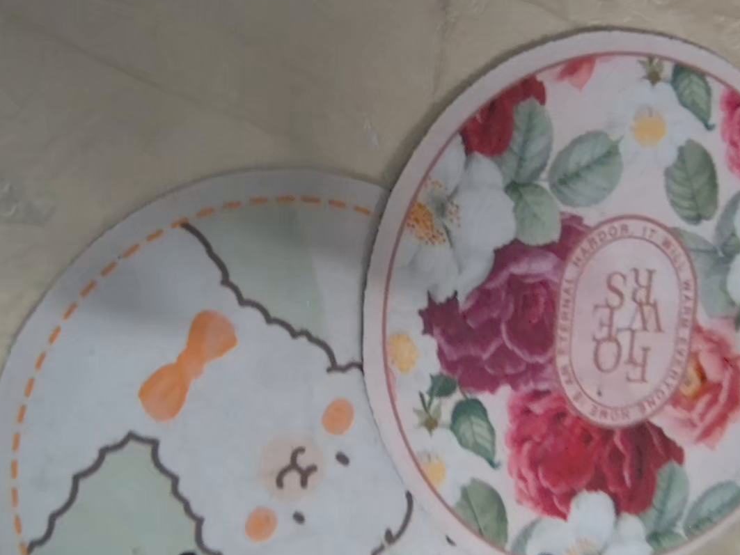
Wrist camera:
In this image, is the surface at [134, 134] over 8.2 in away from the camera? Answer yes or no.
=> no
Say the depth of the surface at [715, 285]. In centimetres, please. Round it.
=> 16 cm
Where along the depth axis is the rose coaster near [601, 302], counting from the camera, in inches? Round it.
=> 6 in
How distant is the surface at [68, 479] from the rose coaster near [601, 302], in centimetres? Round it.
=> 17 cm
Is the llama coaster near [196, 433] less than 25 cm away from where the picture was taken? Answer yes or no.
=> yes
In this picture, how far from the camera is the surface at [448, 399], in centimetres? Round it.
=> 15 cm
